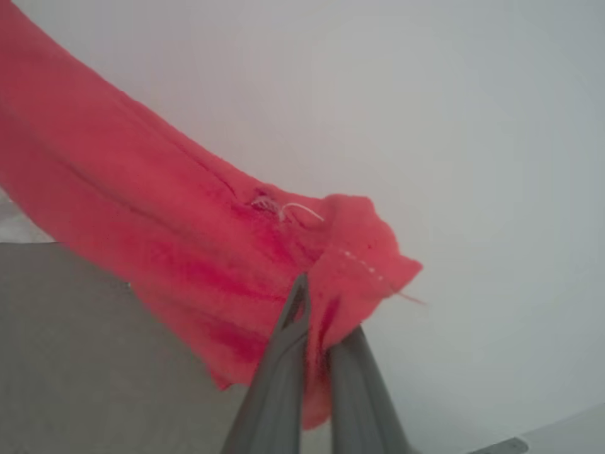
> Compute the depth of pixel 394,138 in camera coordinates. [cm] Round it.
25
> Can you see whether pixel 587,277 or pixel 546,73 is farther from the camera?
pixel 587,277
> Need to know the nearer one: pixel 509,220 or pixel 491,41.
pixel 491,41
> Given 10 cm, is pixel 482,140 nearer the camera than that?
No.
> From the camera, how far is pixel 506,234, in cm? Round it.
26
